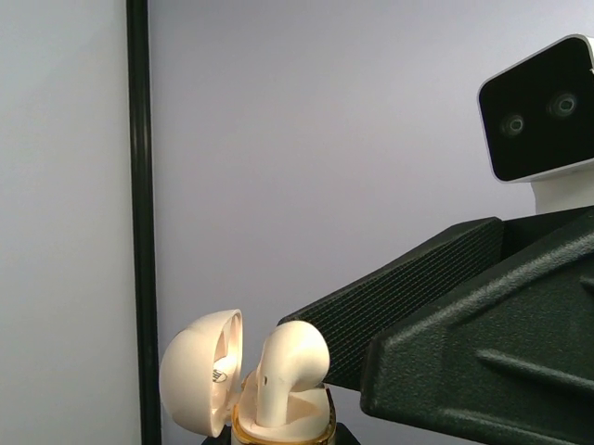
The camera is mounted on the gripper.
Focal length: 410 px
How far away does pixel (x=127, y=228) sit from the point where this was shot? (Unit: m) Round it. Number only.
Answer: 0.78
the depth at pixel (x=358, y=216)? (Unit: m) Round it. Number only.
Answer: 0.62
Is the gap between the camera and pixel (x=574, y=40) smaller than 0.1 m? (yes/no)
Answer: no
Estimate depth: pixel (x=238, y=95). (Unit: m) Round it. Number only.
Answer: 0.70
Of pixel (x=190, y=405) and pixel (x=182, y=168), which has the smaller depth?
Answer: pixel (x=190, y=405)
